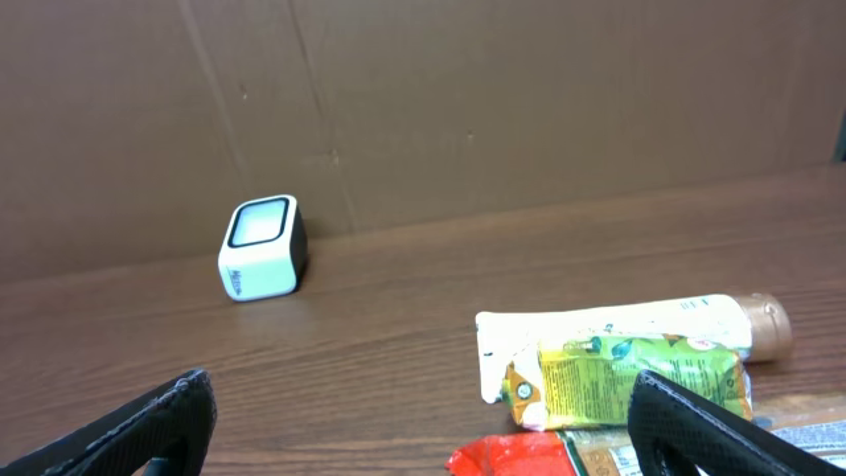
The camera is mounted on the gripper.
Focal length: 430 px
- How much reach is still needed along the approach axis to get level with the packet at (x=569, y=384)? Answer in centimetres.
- I'd say 13.0 cm.
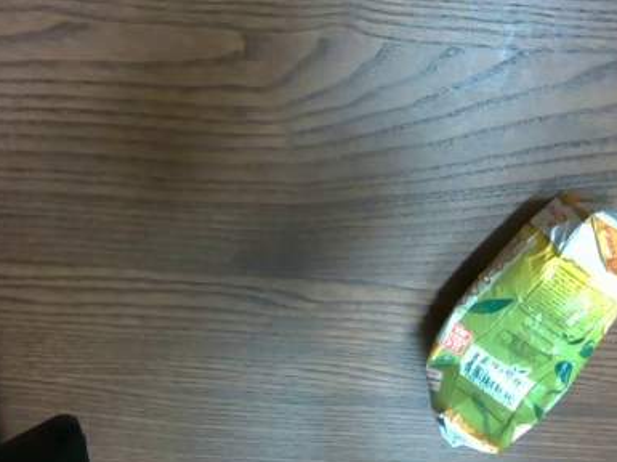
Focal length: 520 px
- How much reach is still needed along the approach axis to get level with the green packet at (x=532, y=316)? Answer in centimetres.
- I'd say 13.8 cm.
